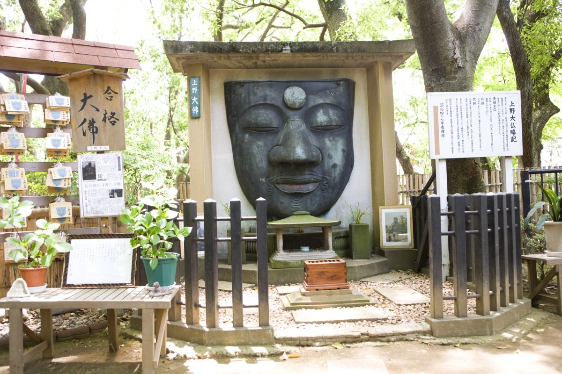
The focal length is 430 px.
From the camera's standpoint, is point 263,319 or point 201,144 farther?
point 201,144

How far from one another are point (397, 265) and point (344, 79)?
3.05 m

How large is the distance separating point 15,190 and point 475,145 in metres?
5.28

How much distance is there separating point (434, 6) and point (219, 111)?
3483mm

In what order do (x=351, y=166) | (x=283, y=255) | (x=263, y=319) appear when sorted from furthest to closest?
(x=351, y=166), (x=283, y=255), (x=263, y=319)

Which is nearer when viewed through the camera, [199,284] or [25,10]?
[199,284]

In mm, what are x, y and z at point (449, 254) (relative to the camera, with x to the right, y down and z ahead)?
(2367, 949, 6078)

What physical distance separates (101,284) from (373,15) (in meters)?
9.64

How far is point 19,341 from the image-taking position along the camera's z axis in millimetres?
3299

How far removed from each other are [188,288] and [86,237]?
3.35 ft

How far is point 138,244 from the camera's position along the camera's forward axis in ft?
11.6

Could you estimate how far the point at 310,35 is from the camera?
45.6ft

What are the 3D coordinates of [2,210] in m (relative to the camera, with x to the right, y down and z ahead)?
(-2.91, 0.25, 4.53)

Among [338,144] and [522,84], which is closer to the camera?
[338,144]

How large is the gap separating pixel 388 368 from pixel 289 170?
372 cm

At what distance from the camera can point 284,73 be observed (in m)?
7.09

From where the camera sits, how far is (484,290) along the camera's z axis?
13.2ft

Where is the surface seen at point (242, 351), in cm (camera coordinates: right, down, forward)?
(-33, 139, 366)

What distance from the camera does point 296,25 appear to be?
47.4 ft

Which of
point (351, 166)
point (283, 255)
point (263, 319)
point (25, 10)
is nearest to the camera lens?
point (263, 319)

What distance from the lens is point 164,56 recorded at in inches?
559

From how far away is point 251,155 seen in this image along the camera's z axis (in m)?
6.72

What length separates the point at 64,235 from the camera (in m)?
4.50
